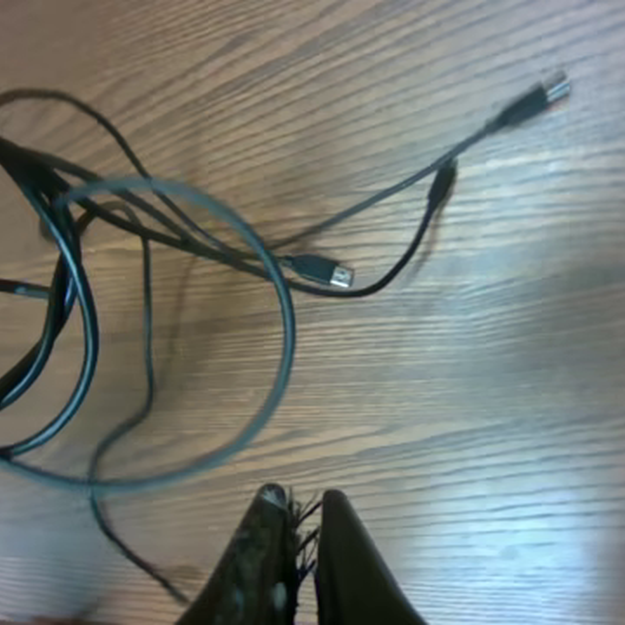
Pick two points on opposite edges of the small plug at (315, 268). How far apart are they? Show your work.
Actual size ≈ 5.2 cm
Edge pixels: (282, 257), (351, 280)
Apparent size = sqrt((351 - 282)^2 + (280 - 257)^2) = 73 px
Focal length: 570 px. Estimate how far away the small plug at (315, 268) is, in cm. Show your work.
Depth = focal length * actual size / apparent size = 570 * 5.2 / 73 = 40.6 cm
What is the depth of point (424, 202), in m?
0.358
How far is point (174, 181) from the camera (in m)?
0.422
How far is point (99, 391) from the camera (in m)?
0.484
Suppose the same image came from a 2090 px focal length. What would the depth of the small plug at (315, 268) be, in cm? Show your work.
Depth = focal length * actual size / apparent size = 2090 * 5.2 / 73 = 148.9 cm
